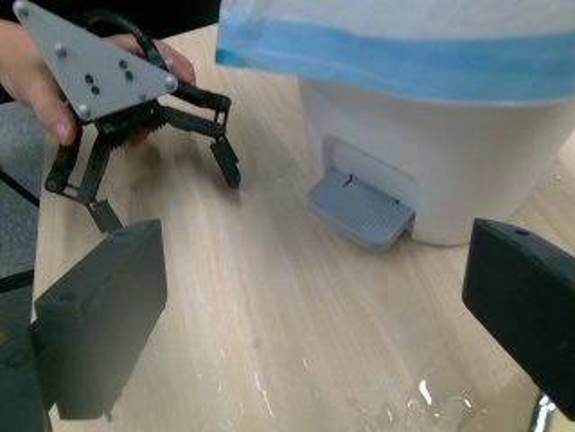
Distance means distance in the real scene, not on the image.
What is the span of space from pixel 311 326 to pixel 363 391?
4.9 cm

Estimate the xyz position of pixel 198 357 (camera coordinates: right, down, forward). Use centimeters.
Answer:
(-5.7, 9.0, 24.8)

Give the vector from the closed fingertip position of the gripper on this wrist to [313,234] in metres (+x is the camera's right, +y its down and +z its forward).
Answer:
(0.013, 0.008, 0.180)

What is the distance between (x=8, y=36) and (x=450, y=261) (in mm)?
353

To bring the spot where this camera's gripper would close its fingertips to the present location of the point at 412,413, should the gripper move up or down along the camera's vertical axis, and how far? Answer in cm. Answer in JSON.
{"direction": "down", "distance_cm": 10.3}

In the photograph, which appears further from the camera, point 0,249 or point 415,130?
point 0,249

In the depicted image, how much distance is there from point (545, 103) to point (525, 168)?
0.389 ft

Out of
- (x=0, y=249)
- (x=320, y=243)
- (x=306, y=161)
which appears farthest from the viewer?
(x=0, y=249)

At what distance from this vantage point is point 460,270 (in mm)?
263

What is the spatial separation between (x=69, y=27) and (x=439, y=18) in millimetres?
208

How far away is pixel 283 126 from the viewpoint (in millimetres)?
365

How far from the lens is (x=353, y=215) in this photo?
10.37 inches

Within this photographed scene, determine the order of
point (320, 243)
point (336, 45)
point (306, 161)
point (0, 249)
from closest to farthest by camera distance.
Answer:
point (336, 45), point (320, 243), point (306, 161), point (0, 249)

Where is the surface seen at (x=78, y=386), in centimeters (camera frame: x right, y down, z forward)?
(-3.5, 2.8, 6.3)

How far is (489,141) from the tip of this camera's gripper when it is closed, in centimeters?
12.3

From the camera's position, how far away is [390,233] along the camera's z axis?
0.252 m

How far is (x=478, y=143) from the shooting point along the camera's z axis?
0.187m

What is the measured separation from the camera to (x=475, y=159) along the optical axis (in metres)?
0.197

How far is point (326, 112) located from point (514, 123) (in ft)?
0.333

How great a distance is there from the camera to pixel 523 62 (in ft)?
0.353

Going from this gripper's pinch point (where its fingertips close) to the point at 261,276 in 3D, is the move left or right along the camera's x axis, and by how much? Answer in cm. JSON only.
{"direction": "left", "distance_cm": 2.5}

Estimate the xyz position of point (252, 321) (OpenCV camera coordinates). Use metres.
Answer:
(-0.023, 0.070, 0.258)

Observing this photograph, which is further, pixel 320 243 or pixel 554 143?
pixel 320 243

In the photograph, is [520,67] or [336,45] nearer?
[520,67]

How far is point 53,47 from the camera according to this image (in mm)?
221

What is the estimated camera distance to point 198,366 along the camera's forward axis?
0.245 meters

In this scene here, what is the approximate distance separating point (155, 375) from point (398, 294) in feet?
0.539
